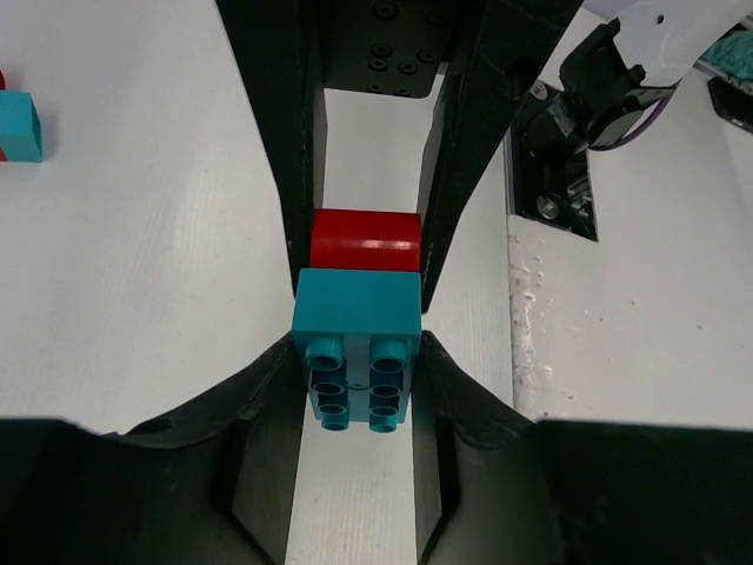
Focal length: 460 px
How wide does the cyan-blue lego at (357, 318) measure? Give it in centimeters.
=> 3.0 cm
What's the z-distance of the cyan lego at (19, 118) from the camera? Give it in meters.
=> 0.279 m
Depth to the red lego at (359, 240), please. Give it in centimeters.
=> 12.9 cm
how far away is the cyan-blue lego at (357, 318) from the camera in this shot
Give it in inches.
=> 4.4 in
